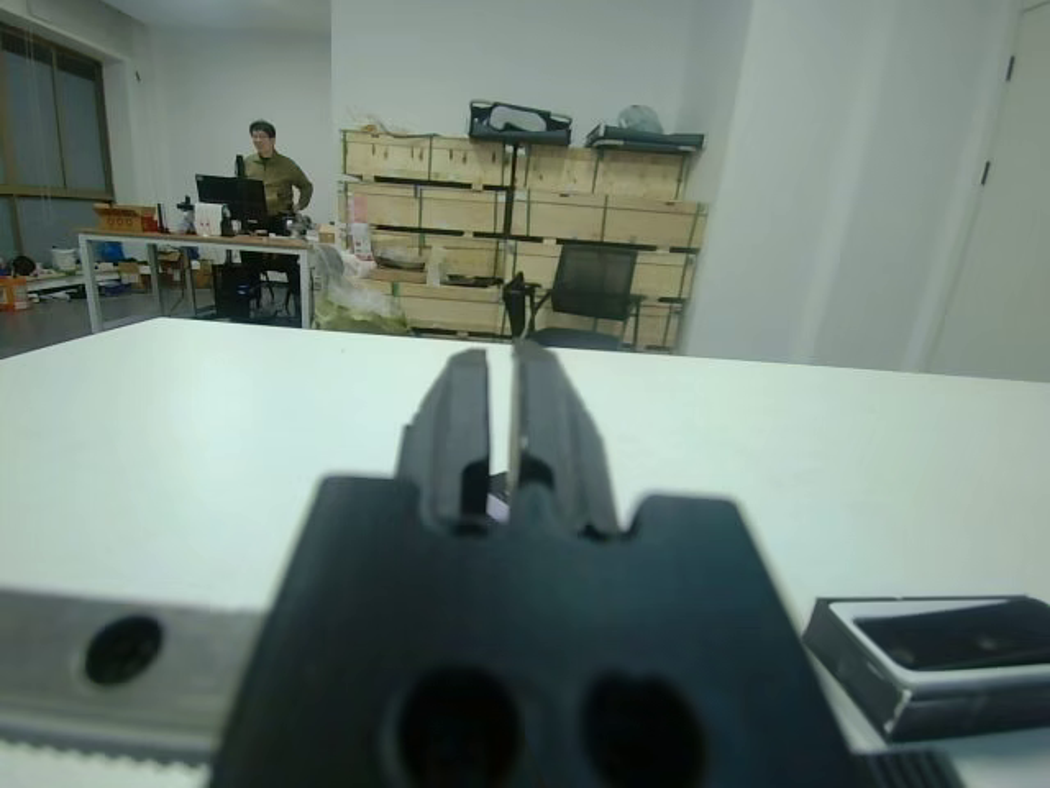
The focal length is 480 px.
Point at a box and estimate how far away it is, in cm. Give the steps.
Position in the image: (115, 217)
Opposite edges: (98, 217), (154, 220)
Apparent size = √((154 − 98)² + (220 − 217)²) = 56 px
Physical size ≈ 35.1 cm
Depth = focal length × physical size ÷ apparent size = 480 × 35.1 ÷ 56 = 300.9 cm
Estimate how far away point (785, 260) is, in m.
2.448
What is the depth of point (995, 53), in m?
1.979
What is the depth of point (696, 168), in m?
2.711
